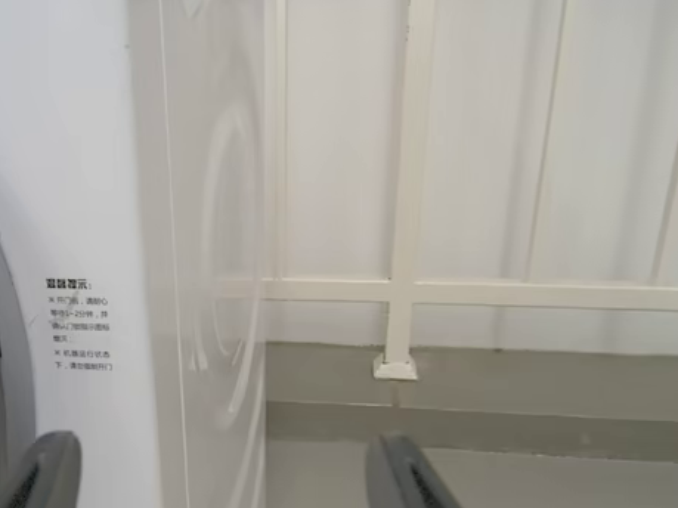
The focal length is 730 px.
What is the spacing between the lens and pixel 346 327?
4.036 feet

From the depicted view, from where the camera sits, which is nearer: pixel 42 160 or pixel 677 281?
pixel 42 160

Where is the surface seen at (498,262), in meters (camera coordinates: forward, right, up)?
(1.234, 0.244, -0.015)

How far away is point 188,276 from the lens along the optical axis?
381 mm

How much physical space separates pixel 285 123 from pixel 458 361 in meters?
0.493

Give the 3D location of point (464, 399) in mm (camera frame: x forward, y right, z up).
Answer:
(1154, 185, -224)

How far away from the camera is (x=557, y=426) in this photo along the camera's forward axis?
1.136 m

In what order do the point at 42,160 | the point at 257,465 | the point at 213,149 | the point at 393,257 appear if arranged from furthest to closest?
the point at 393,257
the point at 257,465
the point at 213,149
the point at 42,160

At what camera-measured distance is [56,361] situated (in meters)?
0.323

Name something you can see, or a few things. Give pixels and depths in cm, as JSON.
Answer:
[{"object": "white railing", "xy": [584, 294], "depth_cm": 116.4}]

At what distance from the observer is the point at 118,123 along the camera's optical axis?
296mm

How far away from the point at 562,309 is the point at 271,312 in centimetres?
48.5

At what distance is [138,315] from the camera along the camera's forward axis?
0.318 meters

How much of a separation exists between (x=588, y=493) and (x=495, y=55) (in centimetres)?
64.0

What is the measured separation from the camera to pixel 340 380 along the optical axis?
1.139m

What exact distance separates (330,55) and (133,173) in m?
0.874

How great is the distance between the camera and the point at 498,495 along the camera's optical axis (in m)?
1.043
